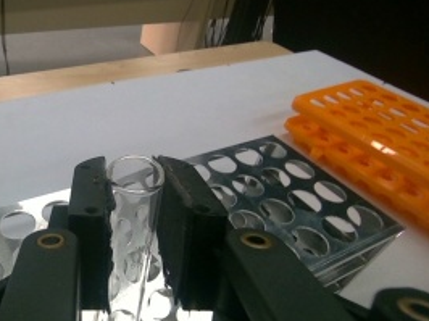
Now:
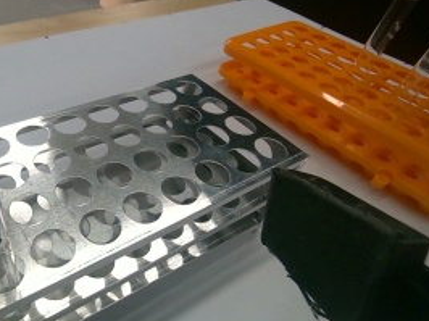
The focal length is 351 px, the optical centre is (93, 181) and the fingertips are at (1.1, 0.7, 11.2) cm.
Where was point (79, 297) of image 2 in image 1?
out of view
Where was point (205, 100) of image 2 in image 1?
[290, 163]
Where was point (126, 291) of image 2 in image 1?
out of view
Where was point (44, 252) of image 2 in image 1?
[159, 311]
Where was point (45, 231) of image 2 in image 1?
[159, 289]
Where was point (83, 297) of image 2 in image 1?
out of view
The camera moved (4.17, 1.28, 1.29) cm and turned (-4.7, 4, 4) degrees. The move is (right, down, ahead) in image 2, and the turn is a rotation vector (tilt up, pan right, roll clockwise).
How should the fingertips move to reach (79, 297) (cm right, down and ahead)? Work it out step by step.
Match in image 1: out of view, so can't triangulate
Depth ≈ 16.1 cm
Right of the camera = (x − centre x) × depth ÷ focal length = (79 − 93) × 16.1 ÷ 351 = -0.6 cm
Down from the camera = (y − centre y) × depth ÷ focal length = (297 − 181) × 16.1 ÷ 351 = 5.3 cm
Offset = (right, down, depth) − fingertips = (-0.6, 5.3, 16.1) − (1.1, 0.7, 11.2) = (-1.7, 4.6, 4.9) cm
Between the fingers? no
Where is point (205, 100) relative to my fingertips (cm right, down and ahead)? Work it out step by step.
Match in image 1: (290, 163)
Lens distortion: small
With the camera's turn undone = (290, 163) rotated by (4.7, -4, -4) degrees = (258, 123)
Shift in x = 258 − 205 = 53 px
Pixels from centre = 258 − 93 = 165 px
Depth = (focal length × move right − pixels from centre × move ahead) ÷ shift = (351 × 4.17 − 165 × 1.29) ÷ 53 = (1463.67 − 212.85) ÷ 53 = 1250.82 ÷ 53 = 23.6 cm
Right of the camera = (x − centre x) × depth ÷ focal length = (205 − 93) × 23.6 ÷ 351 = 7.5 cm
Down from the camera = (y − centre y) × depth ÷ focal length = (100 − 181) × 23.6 ÷ 351 = -5.4 cm
Offset = (right, down, depth) − fingertips = (7.5, -5.4, 23.6) − (1.1, 0.7, 11.2) = (6.4, -6.1, 12.4) cm
Between the fingers? no
